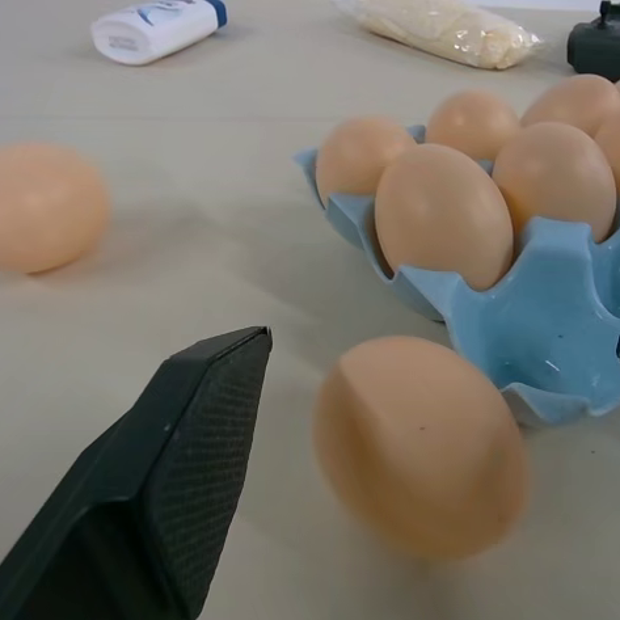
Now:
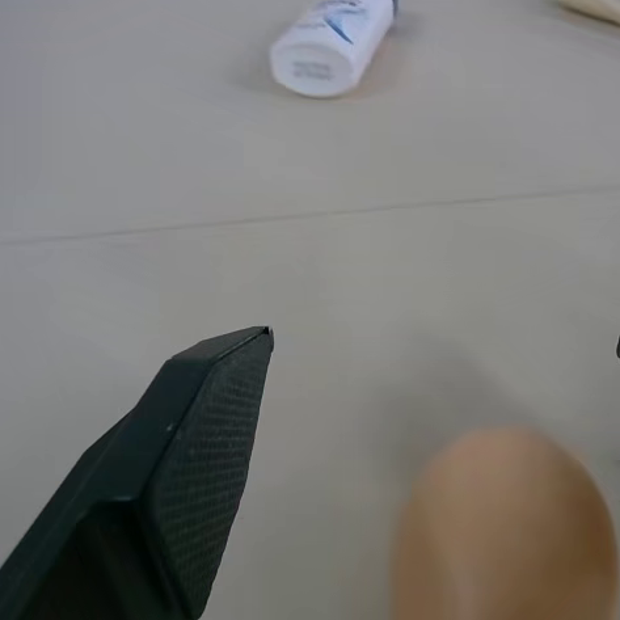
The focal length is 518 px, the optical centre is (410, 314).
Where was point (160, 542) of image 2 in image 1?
on the gripper
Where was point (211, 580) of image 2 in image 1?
on the gripper
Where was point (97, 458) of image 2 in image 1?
on the gripper
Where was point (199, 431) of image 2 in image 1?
on the gripper
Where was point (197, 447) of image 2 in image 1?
on the gripper
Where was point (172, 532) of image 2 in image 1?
on the gripper
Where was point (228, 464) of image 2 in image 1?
on the gripper
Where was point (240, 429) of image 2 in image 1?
on the gripper
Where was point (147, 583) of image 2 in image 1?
on the gripper
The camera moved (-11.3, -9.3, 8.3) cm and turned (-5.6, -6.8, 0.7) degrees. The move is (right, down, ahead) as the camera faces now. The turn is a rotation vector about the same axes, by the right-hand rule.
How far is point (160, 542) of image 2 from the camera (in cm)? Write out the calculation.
In image 1: it moves with the camera, so can't triangulate
Estimated depth ≈ 5.8 cm
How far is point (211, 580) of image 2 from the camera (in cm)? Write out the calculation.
In image 1: it moves with the camera, so can't triangulate
Estimated depth ≈ 7.0 cm
